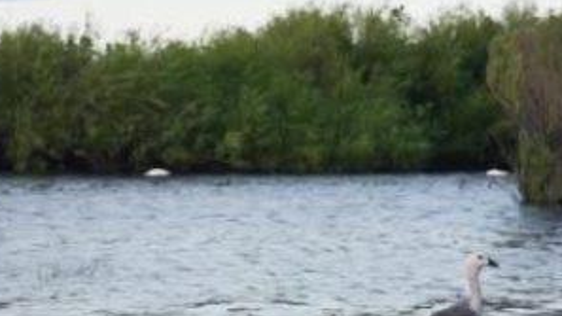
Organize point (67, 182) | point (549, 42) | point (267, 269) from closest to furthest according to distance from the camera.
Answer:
point (267, 269) < point (549, 42) < point (67, 182)

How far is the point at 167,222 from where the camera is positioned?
42259mm

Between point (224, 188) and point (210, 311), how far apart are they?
33.5 metres

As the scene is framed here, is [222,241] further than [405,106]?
No

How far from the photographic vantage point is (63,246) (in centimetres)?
3459

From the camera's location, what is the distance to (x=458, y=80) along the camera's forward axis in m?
77.0

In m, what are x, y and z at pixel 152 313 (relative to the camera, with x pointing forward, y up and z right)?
(24.21, -1.89, -1.56)

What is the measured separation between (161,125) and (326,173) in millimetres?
5993

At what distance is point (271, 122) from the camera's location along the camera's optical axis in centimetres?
7009

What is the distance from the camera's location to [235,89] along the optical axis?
72208mm

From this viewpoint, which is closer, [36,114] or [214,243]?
[214,243]

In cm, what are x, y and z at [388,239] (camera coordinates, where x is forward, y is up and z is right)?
(3850, -156, 207)

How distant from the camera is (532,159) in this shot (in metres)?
47.8

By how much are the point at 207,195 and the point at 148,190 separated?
2.48 meters

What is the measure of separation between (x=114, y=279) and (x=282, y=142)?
41510 millimetres

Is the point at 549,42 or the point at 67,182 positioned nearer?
the point at 549,42

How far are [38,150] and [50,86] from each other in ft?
7.60

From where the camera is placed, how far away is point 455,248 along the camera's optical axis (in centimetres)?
3610

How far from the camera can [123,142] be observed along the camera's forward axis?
66.9m

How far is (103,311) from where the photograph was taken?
79.6ft

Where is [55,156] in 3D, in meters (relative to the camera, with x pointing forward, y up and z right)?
(65.86, 0.07, -7.44)

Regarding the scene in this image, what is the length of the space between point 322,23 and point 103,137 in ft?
48.5

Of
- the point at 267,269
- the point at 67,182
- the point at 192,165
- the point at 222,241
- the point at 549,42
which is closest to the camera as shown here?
the point at 267,269
